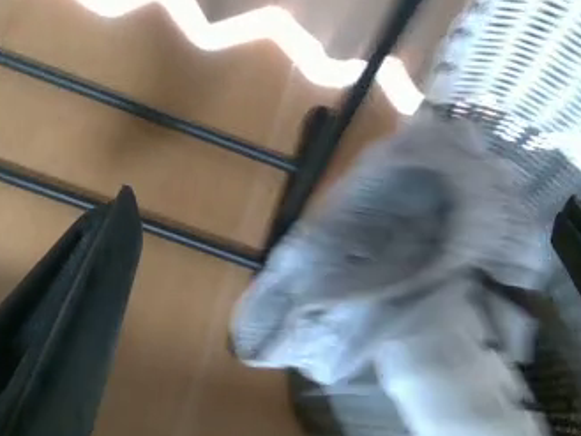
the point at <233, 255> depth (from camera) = 74.0 centimeters
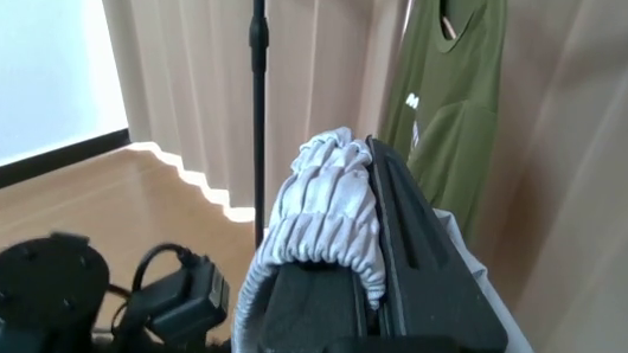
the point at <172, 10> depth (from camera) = 94.9 centimeters
